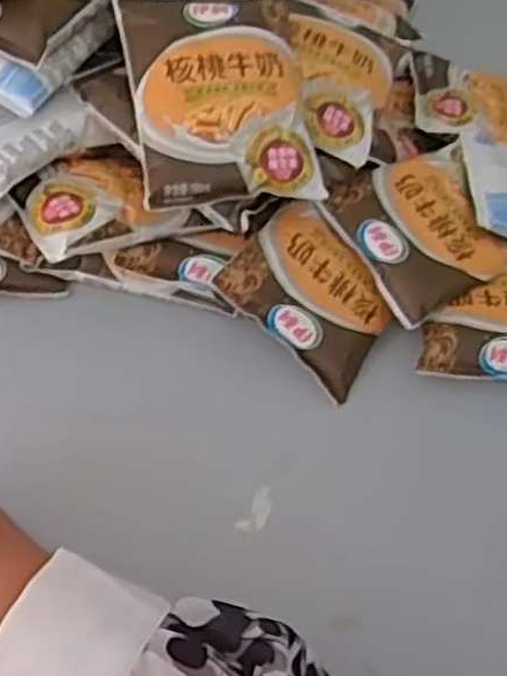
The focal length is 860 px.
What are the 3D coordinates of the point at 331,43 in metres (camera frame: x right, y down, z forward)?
(0.047, -0.179, 0.519)

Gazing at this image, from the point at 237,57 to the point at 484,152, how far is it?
17.5 centimetres

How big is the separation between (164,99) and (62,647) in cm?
27.9

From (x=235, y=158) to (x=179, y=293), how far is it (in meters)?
0.093

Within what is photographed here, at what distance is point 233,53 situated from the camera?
1.517 feet

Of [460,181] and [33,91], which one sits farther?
[460,181]

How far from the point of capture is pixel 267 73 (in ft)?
1.519

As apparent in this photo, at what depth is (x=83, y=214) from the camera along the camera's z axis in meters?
0.451

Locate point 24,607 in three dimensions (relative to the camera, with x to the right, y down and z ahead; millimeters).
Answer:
(-82, 96, 304)

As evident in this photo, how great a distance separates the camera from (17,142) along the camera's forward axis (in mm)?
457

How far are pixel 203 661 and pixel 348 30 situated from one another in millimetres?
388

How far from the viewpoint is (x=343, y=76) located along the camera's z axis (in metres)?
0.506

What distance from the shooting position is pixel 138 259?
18.64 inches

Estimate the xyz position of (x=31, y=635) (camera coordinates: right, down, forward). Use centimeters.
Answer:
(-7.8, 10.5, 30.1)

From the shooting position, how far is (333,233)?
493 mm

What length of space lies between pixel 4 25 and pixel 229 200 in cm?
15.7

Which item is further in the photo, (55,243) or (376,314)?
(376,314)

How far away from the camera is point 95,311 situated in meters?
0.503

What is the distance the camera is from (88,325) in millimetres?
499

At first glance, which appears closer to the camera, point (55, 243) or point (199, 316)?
point (55, 243)

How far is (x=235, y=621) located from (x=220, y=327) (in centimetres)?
20.6
